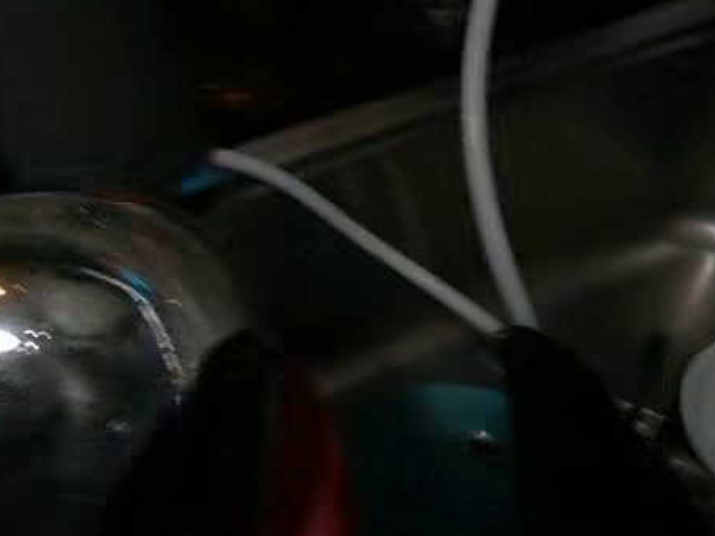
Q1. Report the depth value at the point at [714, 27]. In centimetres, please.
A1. 45.9 centimetres

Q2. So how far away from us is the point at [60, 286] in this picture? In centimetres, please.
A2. 17.7 centimetres

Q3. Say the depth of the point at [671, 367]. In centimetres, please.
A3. 46.5 centimetres

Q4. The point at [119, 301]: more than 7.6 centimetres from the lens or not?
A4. Yes

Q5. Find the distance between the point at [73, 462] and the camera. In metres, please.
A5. 0.165 metres

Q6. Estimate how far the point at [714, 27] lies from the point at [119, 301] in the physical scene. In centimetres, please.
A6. 46.3 centimetres

